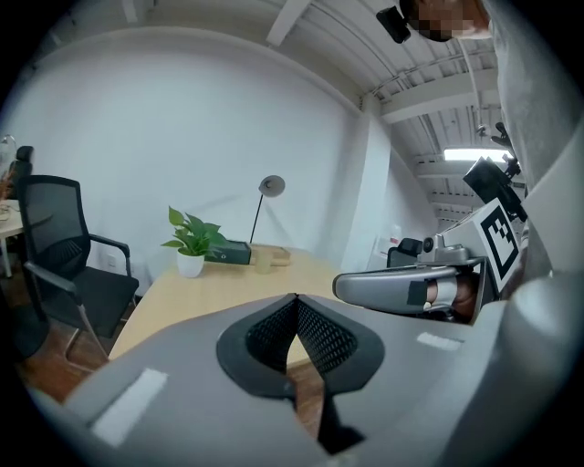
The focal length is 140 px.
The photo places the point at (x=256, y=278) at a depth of 52.8 centimetres.
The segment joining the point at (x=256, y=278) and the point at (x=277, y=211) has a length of 74.1 centimetres.
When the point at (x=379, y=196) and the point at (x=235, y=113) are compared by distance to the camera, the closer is the point at (x=235, y=113).
